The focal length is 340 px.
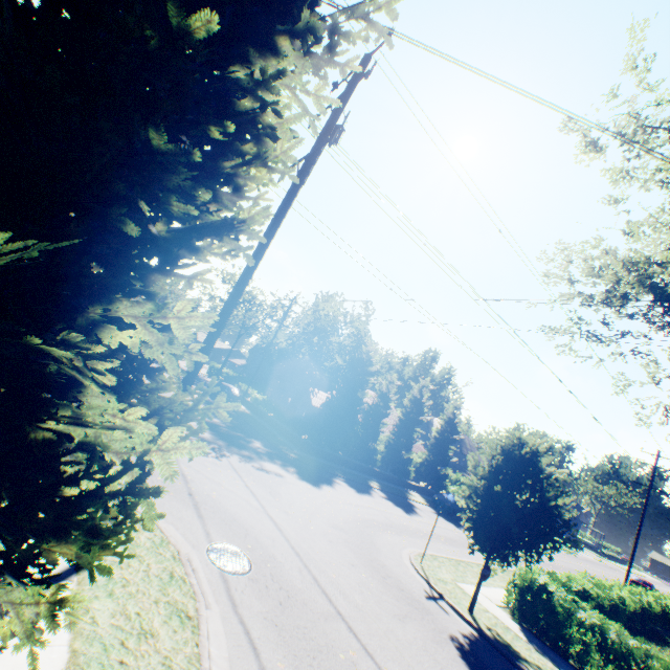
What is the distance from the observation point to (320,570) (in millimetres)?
9258

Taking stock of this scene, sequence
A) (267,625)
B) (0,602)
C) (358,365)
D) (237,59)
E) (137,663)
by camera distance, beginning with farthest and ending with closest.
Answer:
(358,365) → (267,625) → (137,663) → (237,59) → (0,602)

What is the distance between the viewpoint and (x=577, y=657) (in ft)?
36.2

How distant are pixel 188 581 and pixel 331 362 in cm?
2789

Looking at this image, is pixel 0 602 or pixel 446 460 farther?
pixel 446 460

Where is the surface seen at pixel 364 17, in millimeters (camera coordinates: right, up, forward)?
(405, 4309, 4543)

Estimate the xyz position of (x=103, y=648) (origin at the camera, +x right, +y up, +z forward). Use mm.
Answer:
(-3026, -4091, 4371)

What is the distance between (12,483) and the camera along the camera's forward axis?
2.36m

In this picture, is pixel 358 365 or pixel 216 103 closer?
pixel 216 103

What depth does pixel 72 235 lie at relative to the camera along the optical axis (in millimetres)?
2498

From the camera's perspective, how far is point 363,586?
9484 millimetres

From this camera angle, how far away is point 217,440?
17.5 meters

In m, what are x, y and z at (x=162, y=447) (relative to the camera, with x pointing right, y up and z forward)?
(-1.37, -0.90, 2.67)

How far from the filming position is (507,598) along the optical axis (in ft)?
42.5

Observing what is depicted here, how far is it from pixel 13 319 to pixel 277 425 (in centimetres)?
2827

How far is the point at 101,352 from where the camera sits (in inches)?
128

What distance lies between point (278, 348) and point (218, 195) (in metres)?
28.6

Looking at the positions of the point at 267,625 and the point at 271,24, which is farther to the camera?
the point at 267,625

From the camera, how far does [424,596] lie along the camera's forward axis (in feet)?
35.3

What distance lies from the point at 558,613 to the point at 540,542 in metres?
3.55

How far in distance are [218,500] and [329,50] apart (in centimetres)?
1143

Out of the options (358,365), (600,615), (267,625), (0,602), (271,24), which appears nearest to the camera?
(0,602)

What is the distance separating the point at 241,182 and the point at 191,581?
23.2 feet
